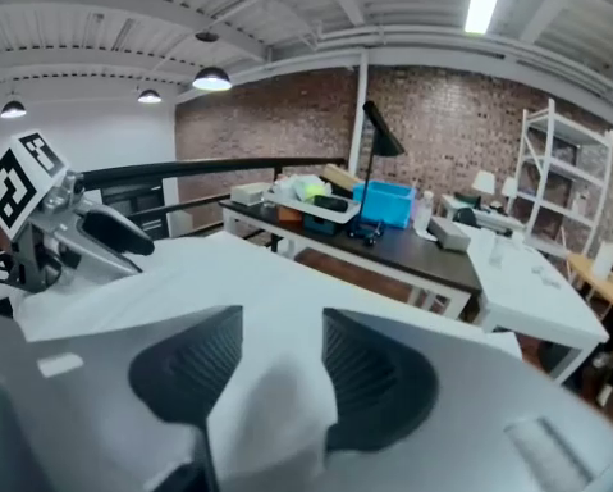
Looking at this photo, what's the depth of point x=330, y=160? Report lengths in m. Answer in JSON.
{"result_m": 2.278}

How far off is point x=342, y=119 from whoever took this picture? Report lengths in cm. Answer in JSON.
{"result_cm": 245.1}

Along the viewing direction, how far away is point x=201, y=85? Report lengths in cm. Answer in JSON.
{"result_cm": 177.6}

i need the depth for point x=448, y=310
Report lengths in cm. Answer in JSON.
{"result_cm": 59.4}

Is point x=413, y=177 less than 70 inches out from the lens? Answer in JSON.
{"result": false}

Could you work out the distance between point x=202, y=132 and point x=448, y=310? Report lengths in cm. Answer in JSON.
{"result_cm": 556.7}

